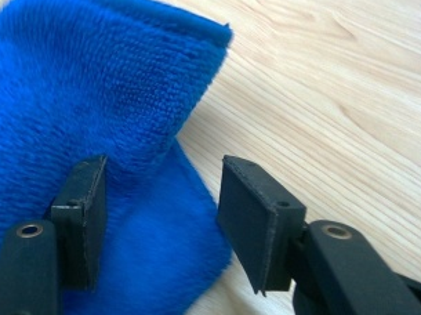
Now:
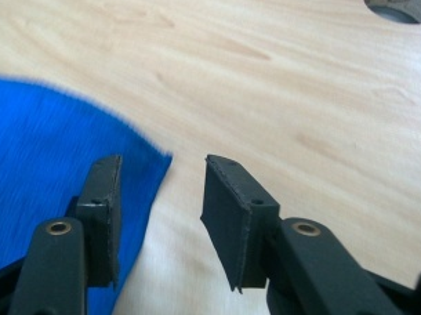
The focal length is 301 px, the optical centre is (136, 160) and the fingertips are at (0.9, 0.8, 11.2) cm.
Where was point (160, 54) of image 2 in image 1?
[341, 77]
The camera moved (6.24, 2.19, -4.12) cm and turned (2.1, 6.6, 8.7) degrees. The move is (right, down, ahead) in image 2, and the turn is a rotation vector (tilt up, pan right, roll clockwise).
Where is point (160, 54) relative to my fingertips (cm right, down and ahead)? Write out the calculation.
Match in image 1: (341, 77)
Lens distortion: small
With the camera's turn undone = (341, 77) rotated by (-2.1, -6.6, -8.7) degrees = (279, 68)
Disparity in x = 279 - 160 = 119 px
Pixels from centre = 279 - 136 = 143 px
Depth = (focal length * move right - pixels from centre * move ahead) / disparity = (301 * 6.24 - 143 * (-4.12)) / 119 = (1878.24 - (-589.16)) / 119 = 2467.4 / 119 = 20.7 cm
Right of the camera = (x - centre x) * depth / focal length = (160 - 136) * 20.7 / 301 = 1.7 cm
Down from the camera = (y - centre y) * depth / focal length = (54 - 160) * 20.7 / 301 = -7.3 cm
Offset = (right, down, depth) - fingertips = (1.7, -7.3, 20.7) - (0.9, 0.8, 11.2) = (0.8, -8.1, 9.5) cm
Would the fingertips close on that exact spot? no
